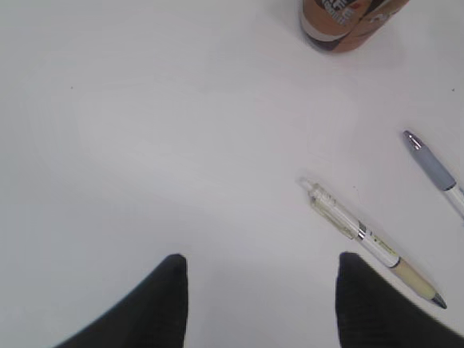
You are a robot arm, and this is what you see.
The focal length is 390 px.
To center on the blue pen at column 459, row 200, the arm must translate right.
By my estimate, the blue pen at column 459, row 200 is 308mm from the camera.
The estimated depth of the beige-grip pen at column 371, row 243 from the camera is 290mm.
